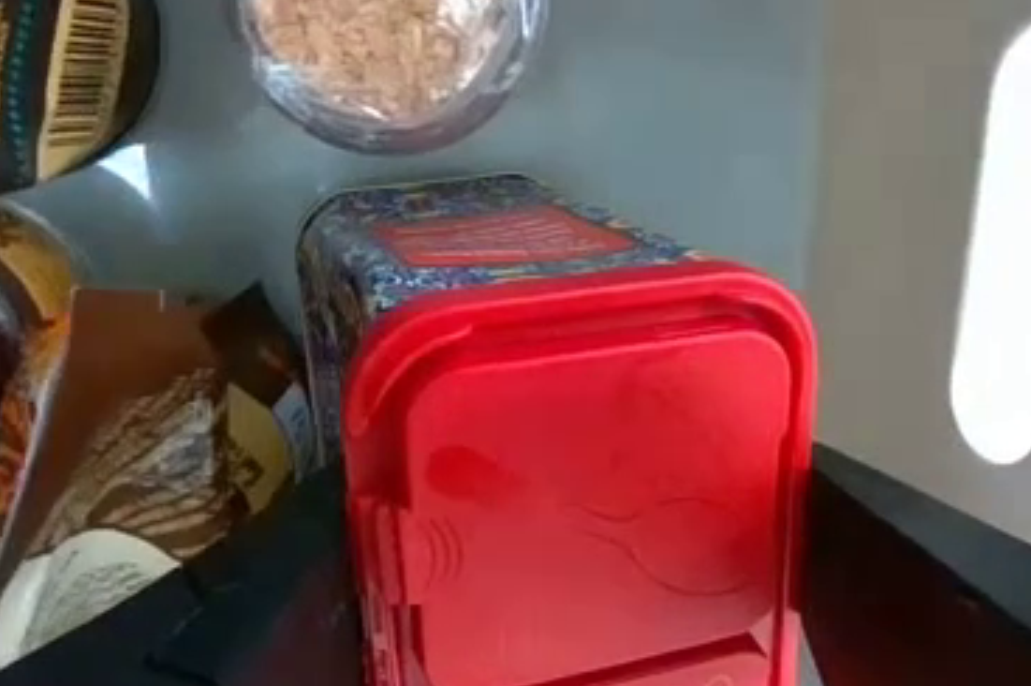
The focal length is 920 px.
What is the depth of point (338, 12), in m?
0.10
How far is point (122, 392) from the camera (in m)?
0.12
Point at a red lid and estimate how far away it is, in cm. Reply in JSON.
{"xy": [580, 411], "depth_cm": 8.3}
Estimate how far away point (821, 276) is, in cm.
17.8
